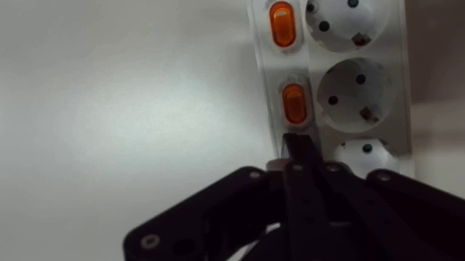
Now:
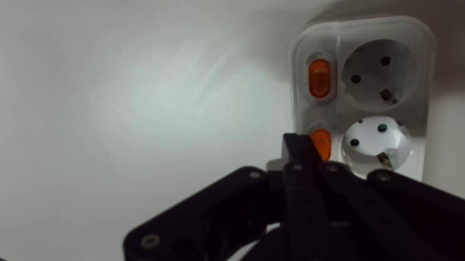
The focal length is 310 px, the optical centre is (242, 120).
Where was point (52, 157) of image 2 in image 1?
[0, 152]
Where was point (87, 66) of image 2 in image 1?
[35, 38]
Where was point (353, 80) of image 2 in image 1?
moved
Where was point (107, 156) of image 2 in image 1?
[64, 145]
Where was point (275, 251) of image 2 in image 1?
on the gripper
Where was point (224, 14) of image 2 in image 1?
out of view
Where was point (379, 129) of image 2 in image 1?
moved
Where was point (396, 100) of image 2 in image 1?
moved
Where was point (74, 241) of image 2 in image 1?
[31, 254]
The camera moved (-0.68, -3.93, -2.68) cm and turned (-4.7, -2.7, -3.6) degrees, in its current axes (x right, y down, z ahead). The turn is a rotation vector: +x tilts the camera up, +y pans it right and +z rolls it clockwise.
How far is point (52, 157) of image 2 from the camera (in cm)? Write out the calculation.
Same point in image 1: (0, 152)
Lens distortion: small
With the camera's turn undone = (0, 152) rotated by (4.7, 2.7, 3.6) degrees = (23, 112)
Parallax in y = 112 - 157 = -45 px
Pixels from centre = 112 - 120 = -8 px
Depth = (focal length * move down - pixels from centre * move ahead) / parallax = (310 * (-3.93) - (-8) * (-2.68)) / (-45) = (-1218.3 - 21.44) / (-45) = -1239.74 / (-45) = 27.5 cm
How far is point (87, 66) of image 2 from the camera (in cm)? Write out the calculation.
Same point in image 1: (35, 38)
Lens distortion: small
With the camera's turn undone = (35, 38) rotated by (4.7, 2.7, 3.6) degrees = (57, 1)
Parallax in y = 1 - 66 = -65 px
Pixels from centre = 1 - 120 = -119 px
Depth = (focal length * move down - pixels from centre * move ahead) / parallax = (310 * (-3.93) - (-119) * (-2.68)) / (-65) = (-1218.3 - 318.92) / (-65) = -1537.22 / (-65) = 23.6 cm
